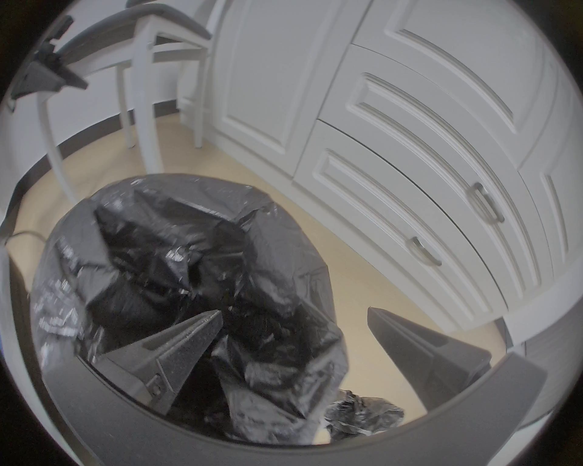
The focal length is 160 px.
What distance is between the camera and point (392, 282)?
0.43m

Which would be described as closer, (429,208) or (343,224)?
(429,208)

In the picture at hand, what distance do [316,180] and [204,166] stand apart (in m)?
0.40

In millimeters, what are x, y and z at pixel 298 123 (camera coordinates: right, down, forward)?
(17, -271, 337)

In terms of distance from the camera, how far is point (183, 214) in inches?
4.38

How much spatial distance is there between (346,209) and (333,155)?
139 millimetres

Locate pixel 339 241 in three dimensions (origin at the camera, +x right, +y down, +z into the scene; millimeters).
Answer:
(148, 22, 467)

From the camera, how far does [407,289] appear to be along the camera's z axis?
404 millimetres

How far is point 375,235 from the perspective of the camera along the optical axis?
1.254 ft

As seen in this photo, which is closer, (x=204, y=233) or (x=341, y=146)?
(x=204, y=233)

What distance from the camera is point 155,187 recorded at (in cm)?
10.0

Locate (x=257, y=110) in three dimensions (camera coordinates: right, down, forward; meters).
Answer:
(-0.098, -0.352, 0.373)

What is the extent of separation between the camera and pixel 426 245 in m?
0.31

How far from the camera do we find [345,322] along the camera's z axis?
0.32 metres

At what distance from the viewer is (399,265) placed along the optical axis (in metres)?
0.39

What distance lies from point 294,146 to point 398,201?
289 mm

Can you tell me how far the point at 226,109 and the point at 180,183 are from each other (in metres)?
0.51

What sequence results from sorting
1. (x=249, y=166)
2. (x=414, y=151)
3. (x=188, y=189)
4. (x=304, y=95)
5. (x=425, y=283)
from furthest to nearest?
(x=249, y=166) > (x=425, y=283) > (x=304, y=95) > (x=414, y=151) > (x=188, y=189)

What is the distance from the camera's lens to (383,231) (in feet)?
1.18

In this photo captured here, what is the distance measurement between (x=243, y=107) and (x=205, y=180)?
1.440ft

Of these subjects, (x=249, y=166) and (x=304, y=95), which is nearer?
(x=304, y=95)

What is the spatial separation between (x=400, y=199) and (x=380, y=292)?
266mm

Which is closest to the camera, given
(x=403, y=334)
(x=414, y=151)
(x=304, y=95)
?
(x=403, y=334)
